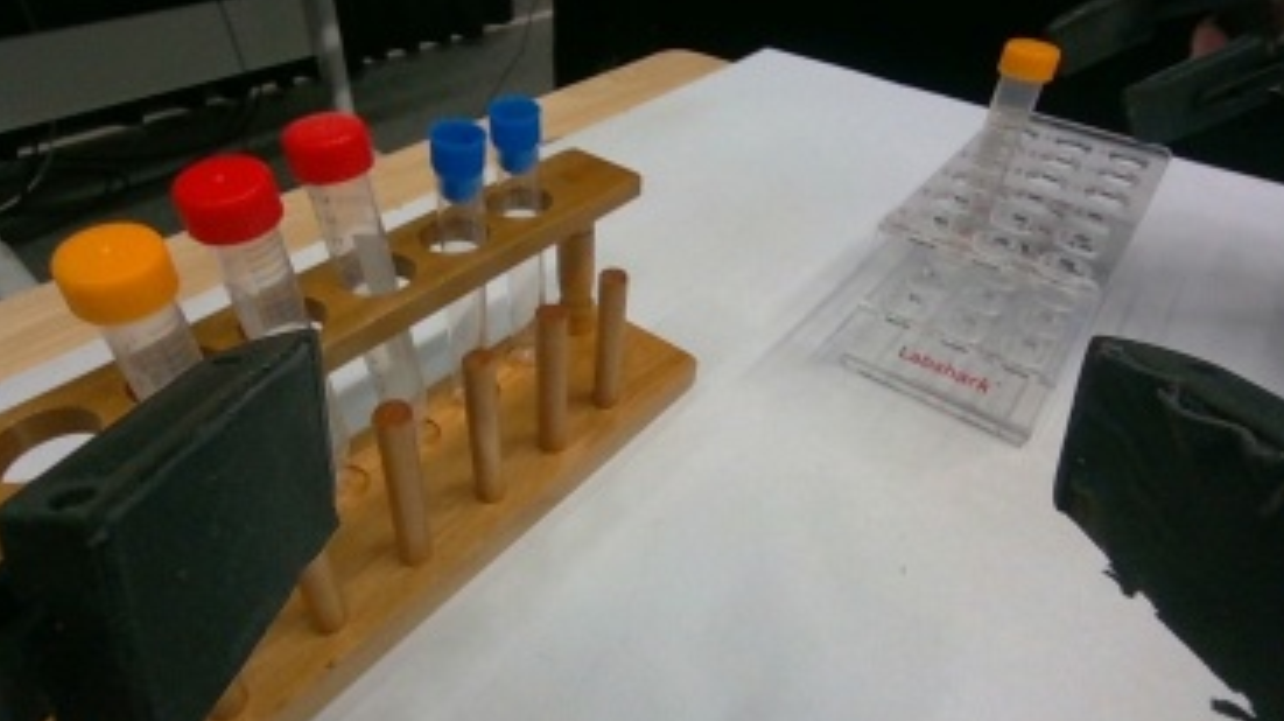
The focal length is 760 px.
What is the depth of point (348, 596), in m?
0.218
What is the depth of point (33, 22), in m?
1.623
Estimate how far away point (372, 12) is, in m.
2.249
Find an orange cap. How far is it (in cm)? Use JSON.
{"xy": [113, 274], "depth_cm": 15.1}
